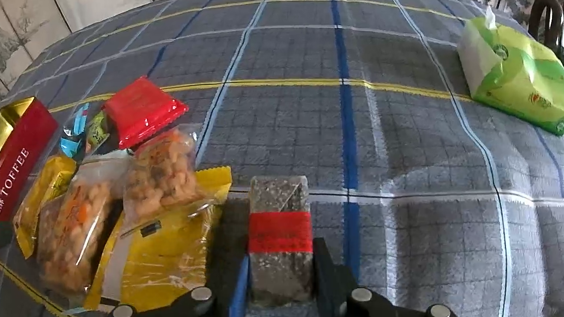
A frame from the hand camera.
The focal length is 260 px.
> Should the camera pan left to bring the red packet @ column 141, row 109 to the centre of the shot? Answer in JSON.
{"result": "yes"}
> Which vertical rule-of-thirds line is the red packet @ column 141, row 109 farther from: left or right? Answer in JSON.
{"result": "right"}
